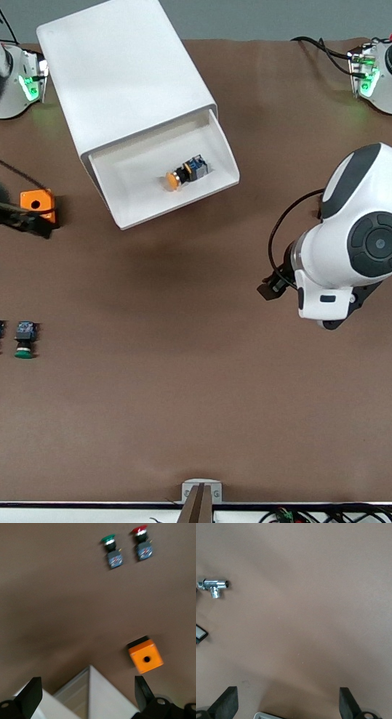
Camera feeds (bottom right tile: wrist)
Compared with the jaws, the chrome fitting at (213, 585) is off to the left.
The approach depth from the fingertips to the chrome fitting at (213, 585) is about 195 millimeters.
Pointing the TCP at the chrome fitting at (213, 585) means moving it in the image up.
